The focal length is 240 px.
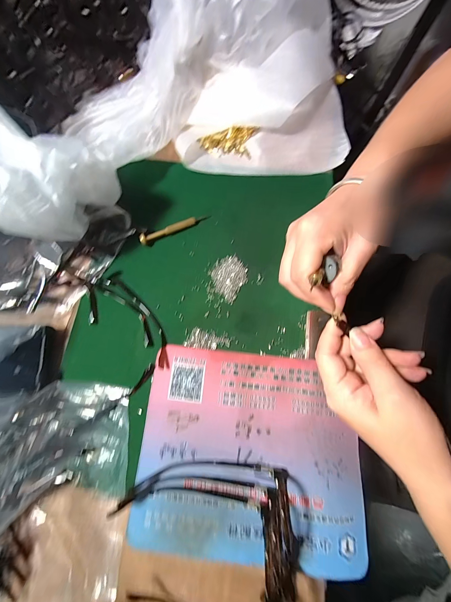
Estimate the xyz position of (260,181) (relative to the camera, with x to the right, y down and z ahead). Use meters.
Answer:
(0.049, -0.168, 0.341)

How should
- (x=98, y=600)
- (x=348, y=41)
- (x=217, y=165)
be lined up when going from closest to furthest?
(x=98, y=600) → (x=217, y=165) → (x=348, y=41)

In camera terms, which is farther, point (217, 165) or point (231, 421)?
point (217, 165)

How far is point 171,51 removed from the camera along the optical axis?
1.030ft

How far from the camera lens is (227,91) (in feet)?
1.14

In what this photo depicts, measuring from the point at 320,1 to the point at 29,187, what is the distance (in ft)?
1.63

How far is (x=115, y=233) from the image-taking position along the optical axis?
0.32 meters

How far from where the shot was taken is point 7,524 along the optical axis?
8.10 inches

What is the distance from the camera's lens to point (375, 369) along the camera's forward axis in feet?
0.58

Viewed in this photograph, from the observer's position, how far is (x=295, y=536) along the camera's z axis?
0.24 m

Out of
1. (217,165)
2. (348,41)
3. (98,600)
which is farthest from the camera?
(348,41)

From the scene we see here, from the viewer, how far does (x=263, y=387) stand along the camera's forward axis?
0.27m

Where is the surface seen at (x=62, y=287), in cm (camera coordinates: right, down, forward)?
(-20.9, -1.7, 30.8)

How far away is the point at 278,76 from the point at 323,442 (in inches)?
17.98

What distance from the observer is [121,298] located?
0.997 feet

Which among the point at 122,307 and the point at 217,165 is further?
the point at 217,165

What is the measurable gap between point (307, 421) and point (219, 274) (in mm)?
196

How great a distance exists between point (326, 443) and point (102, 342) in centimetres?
28.0

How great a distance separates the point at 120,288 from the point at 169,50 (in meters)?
0.32

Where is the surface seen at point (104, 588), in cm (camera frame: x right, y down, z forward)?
(-11.0, 26.2, 22.0)

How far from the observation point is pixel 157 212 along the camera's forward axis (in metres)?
0.33

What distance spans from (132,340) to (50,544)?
0.698 ft

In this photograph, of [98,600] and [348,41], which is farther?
[348,41]
